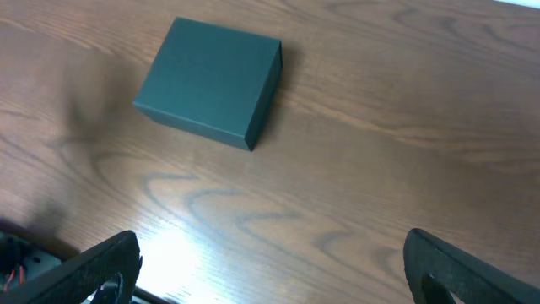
I'd like the distance from the camera to the point at (100, 223).
A) 19.1 inches
B) 7.6 inches
C) 30.3 inches
D) 12.0 inches
A
Estimate the distance from the camera to the point at (51, 183).
A) 20.2 inches
B) 39.1 inches
A
distance from the point at (46, 249) to the point at (51, 183)?
A) 4.7 inches
B) 3.1 inches
A
